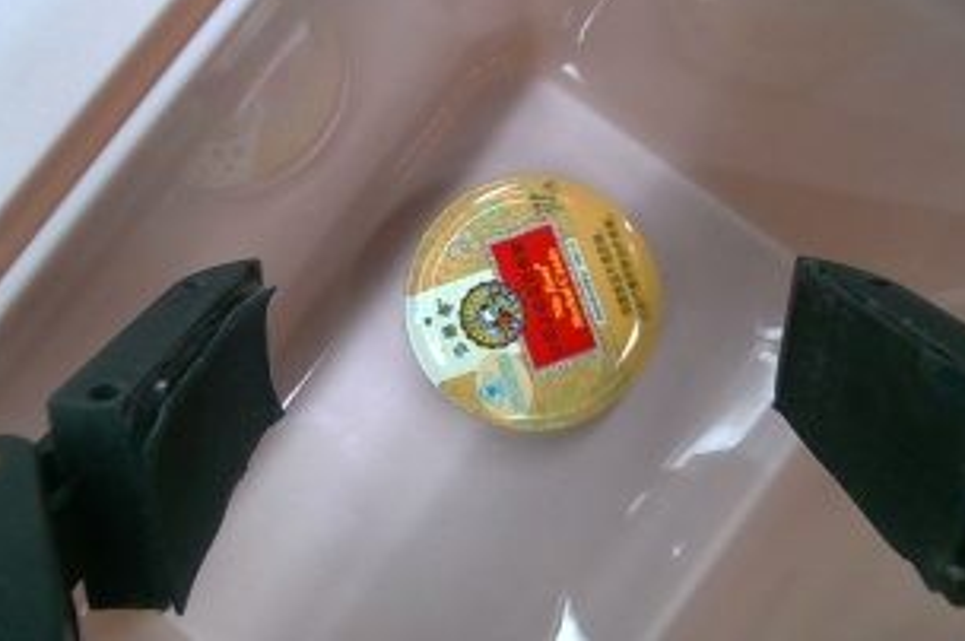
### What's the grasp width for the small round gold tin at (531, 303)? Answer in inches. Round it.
3 in

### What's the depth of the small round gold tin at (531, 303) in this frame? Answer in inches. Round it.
7 in

